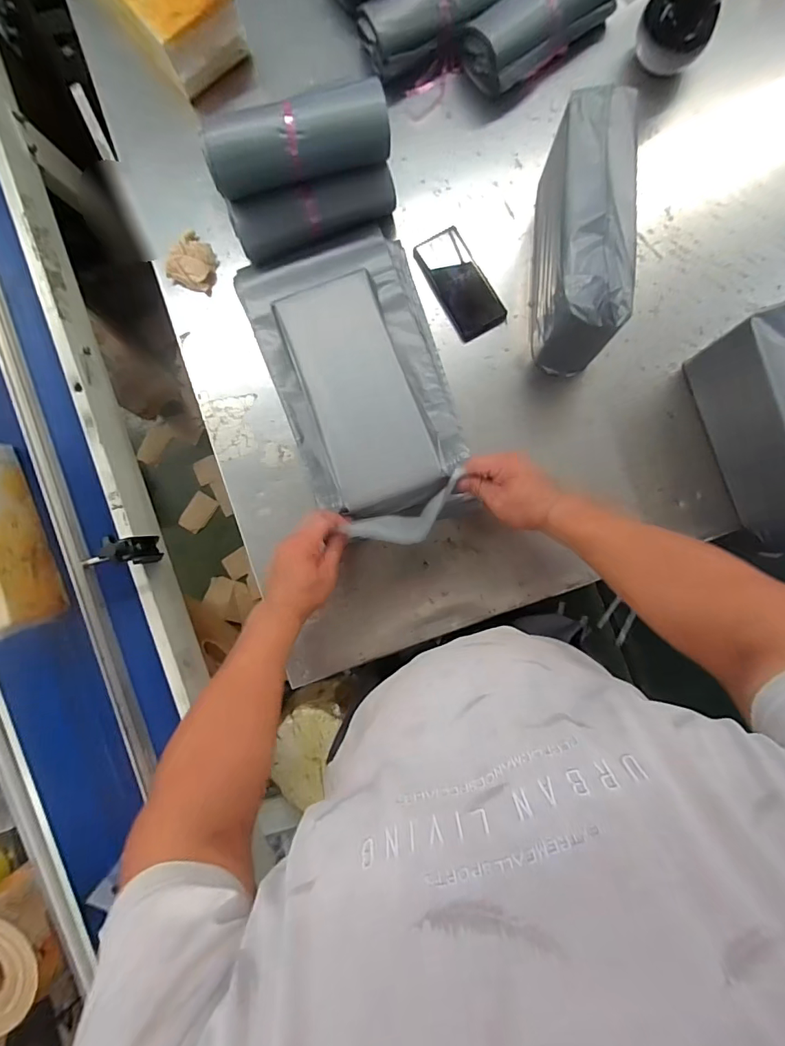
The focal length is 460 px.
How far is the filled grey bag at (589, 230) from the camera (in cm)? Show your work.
Edges: (595, 86), (576, 375)
Actual span: about 39.3 cm
Apparent span = sqrt((595 - 576)^2 + (375 - 86)^2) = 290 px
Distance = focal length * actual span / apparent span = 460 * 39.3 / 290 = 62.3 cm
